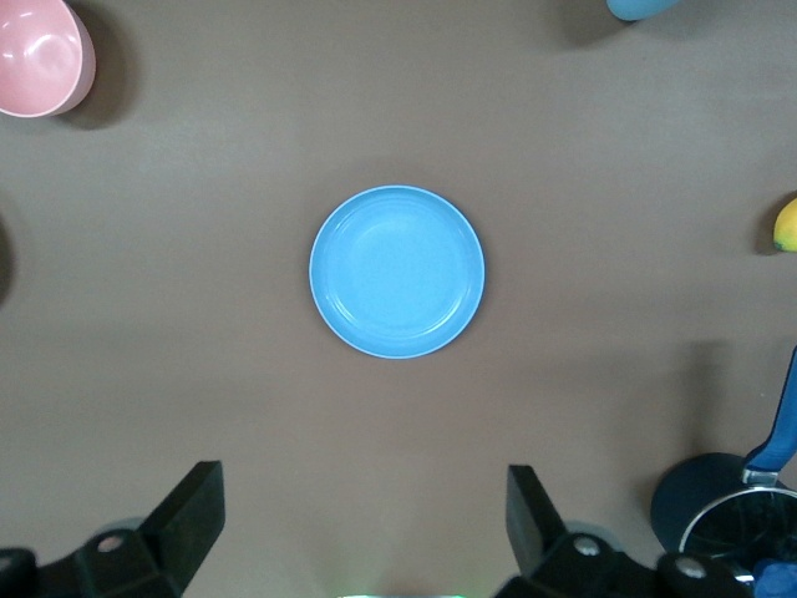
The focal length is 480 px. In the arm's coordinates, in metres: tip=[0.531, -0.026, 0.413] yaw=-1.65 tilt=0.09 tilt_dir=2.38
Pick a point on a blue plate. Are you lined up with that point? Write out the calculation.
Blue plate: at (395, 272)
Going straight down, the gripper lands at: (409, 285)
Error right in the image ~ -0.017 m
Error up in the image ~ 0.016 m
Image right, in the arm's axes = (cos(yaw), sin(yaw)) = (cos(-1.65), sin(-1.65)) = (-0.079, -0.997)
Image up, in the arm's axes = (-sin(yaw), cos(yaw)) = (0.997, -0.079)
Move = error right * image right + error up * image up = -0.017 * (-0.079, -0.997) + 0.016 * (0.997, -0.079) = (0.017, 0.016) m
Target = tip + move = (0.531, -0.026) + (0.017, 0.016) = (0.548, -0.010) m
Length of the move = sqrt(0.017**2 + 0.016**2) = 0.023 m
Lined up (within 0.02 m)? 0.023 >= 0.02, so no
